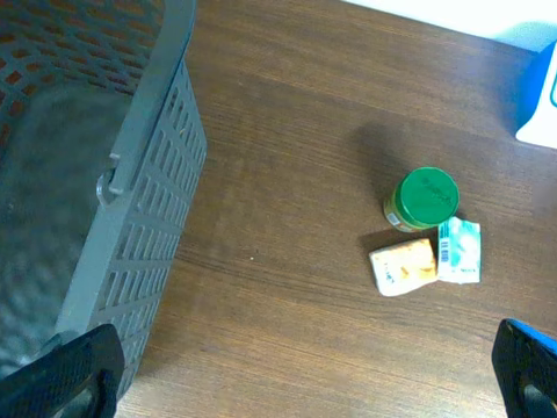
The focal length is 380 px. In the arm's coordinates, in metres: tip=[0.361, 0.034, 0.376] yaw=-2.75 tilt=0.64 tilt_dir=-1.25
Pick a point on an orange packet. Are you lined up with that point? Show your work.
Orange packet: pixel (403, 266)
Where the gripper would land, going straight down: (295, 293)
Gap right in the image ≈ 0.132 m
Gap up in the image ≈ 0.034 m
Image right, in the arm's axes = (cos(yaw), sin(yaw)) = (cos(-2.75), sin(-2.75)) = (-0.924, -0.382)
Image up, in the arm's axes = (-sin(yaw), cos(yaw)) = (0.382, -0.924)
Move = gap right * image right + gap up * image up = 0.132 * (-0.924, -0.382) + 0.034 * (0.382, -0.924) = (-0.109, -0.082) m
Target = tip + move = (0.361, 0.034) + (-0.109, -0.082) = (0.252, -0.048) m
Length of the move = sqrt((-0.109)^2 + (-0.082)^2) = 0.136 m
Lined up (within 0.02 m)? 0.136 >= 0.02, so no
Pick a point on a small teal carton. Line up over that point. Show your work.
Small teal carton: pixel (461, 249)
Where the gripper would land, going straight down: (295, 293)
Gap right in the image ≈ 0.200 m
Gap up in the image ≈ 0.055 m
Image right, in the arm's axes = (cos(yaw), sin(yaw)) = (cos(-2.75), sin(-2.75)) = (-0.924, -0.382)
Image up, in the arm's axes = (-sin(yaw), cos(yaw)) = (0.382, -0.924)
Move = gap right * image right + gap up * image up = 0.200 * (-0.924, -0.382) + 0.055 * (0.382, -0.924) = (-0.164, -0.127) m
Target = tip + move = (0.361, 0.034) + (-0.164, -0.127) = (0.197, -0.093) m
Length of the move = sqrt((-0.164)^2 + (-0.127)^2) = 0.207 m
Lined up to begin with (within 0.02 m)? 0.207 >= 0.02, so no
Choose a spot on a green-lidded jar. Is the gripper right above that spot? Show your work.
Green-lidded jar: pixel (426, 197)
Where the gripper would land, going straight down: (295, 293)
Gap right in the image ≈ 0.144 m
Gap up in the image ≈ 0.107 m
Image right, in the arm's axes = (cos(yaw), sin(yaw)) = (cos(-2.75), sin(-2.75)) = (-0.924, -0.382)
Image up, in the arm's axes = (-sin(yaw), cos(yaw)) = (0.382, -0.924)
Move = gap right * image right + gap up * image up = 0.144 * (-0.924, -0.382) + 0.107 * (0.382, -0.924) = (-0.092, -0.154) m
Target = tip + move = (0.361, 0.034) + (-0.092, -0.154) = (0.269, -0.120) m
Length of the move = sqrt((-0.092)^2 + (-0.154)^2) = 0.179 m
Lined up (within 0.02 m)? 0.179 >= 0.02, so no
